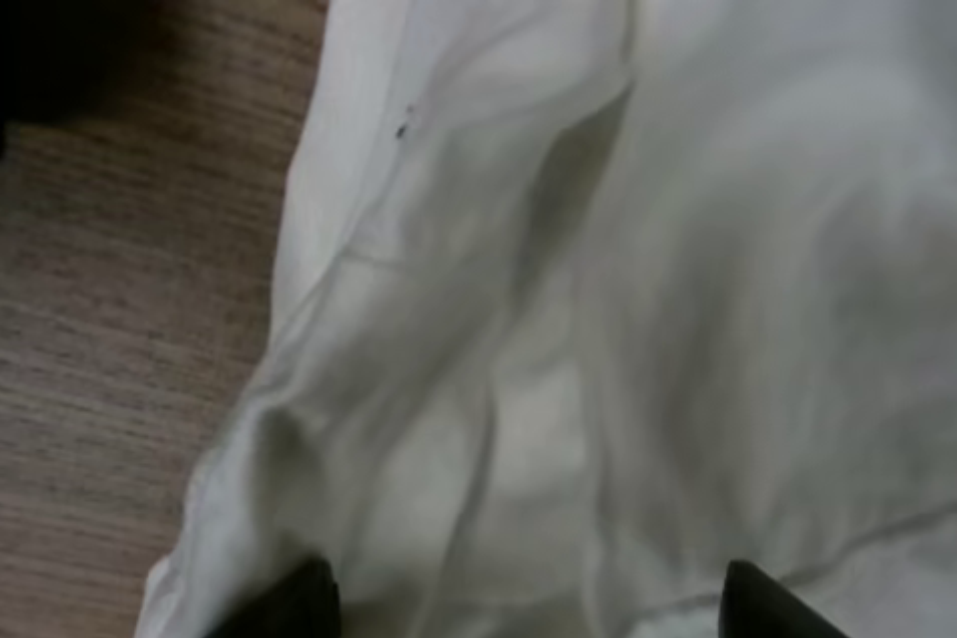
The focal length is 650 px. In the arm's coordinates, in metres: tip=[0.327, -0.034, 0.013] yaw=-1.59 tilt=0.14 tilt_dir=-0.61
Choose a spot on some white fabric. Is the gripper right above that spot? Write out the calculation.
White fabric: pixel (727, 299)
Where the gripper would land: (519, 511)
Offset right in the image ≈ 0.033 m
Offset up in the image ≈ 0.038 m
Image right, in the arm's axes = (cos(yaw), sin(yaw)) = (cos(-1.59), sin(-1.59)) = (-0.019, -1.000)
Image up, in the arm's axes = (-sin(yaw), cos(yaw)) = (1.000, -0.019)
Move = offset right × image right + offset up × image up = 0.033 × (-0.019, -1.000) + 0.038 × (1.000, -0.019) = (0.037, -0.034) m
Target = tip + move = (0.327, -0.034) + (0.037, -0.034) = (0.364, -0.068) m
Distance to move = √(0.037² + (-0.034)²) = 0.050 m
Lined up (within 0.02 m)? 0.050 ≥ 0.02, so no
